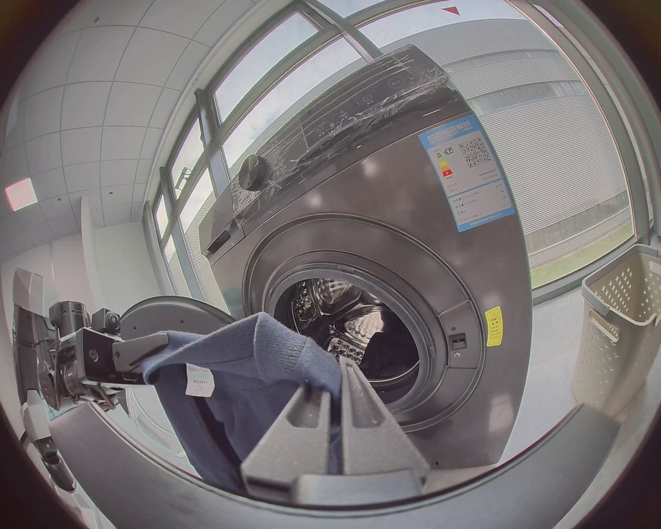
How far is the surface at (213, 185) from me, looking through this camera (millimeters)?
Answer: around 1307 mm
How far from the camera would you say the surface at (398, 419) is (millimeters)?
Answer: around 264 mm
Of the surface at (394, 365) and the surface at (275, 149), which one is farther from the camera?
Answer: the surface at (394, 365)
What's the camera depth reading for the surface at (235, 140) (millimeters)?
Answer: around 1288 mm
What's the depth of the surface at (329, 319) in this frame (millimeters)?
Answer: around 653 mm
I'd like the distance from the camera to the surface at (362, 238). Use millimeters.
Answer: around 216 mm
